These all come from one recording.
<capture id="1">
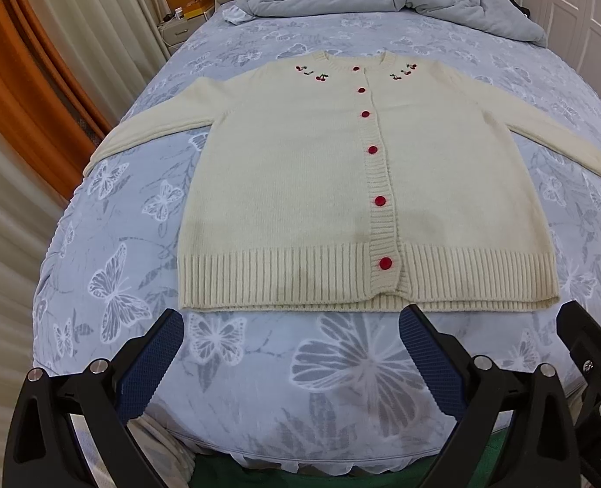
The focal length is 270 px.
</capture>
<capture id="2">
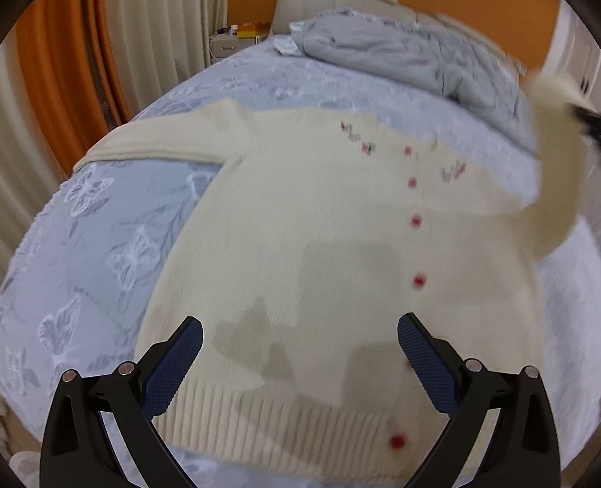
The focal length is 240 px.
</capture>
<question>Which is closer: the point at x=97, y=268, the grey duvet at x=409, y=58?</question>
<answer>point at x=97, y=268</answer>
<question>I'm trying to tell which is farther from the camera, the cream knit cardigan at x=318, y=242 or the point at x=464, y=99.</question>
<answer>point at x=464, y=99</answer>
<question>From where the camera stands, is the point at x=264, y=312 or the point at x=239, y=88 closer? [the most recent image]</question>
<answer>point at x=264, y=312</answer>
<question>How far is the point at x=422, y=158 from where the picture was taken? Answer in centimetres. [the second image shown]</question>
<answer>38.9</answer>
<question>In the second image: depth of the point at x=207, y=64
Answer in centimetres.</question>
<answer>130.4</answer>
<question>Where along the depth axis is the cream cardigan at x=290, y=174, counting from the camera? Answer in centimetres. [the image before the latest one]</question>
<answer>33.7</answer>
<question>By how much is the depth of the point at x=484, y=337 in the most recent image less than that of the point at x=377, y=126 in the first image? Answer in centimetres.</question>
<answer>16.7</answer>
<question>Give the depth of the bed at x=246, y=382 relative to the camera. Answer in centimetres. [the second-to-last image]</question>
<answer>23.8</answer>
